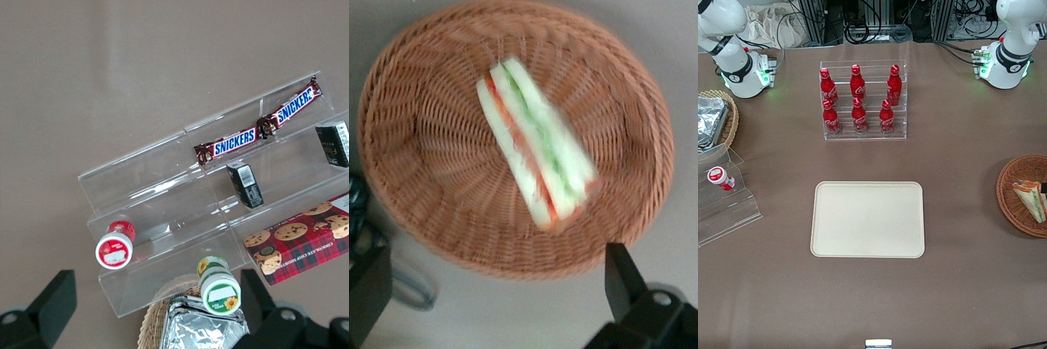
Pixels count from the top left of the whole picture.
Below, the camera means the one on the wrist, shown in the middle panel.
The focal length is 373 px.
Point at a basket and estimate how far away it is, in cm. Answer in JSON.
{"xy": [422, 128], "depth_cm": 37.9}
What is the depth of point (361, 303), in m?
0.125
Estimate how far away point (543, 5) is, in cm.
29.0
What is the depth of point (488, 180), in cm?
39.5
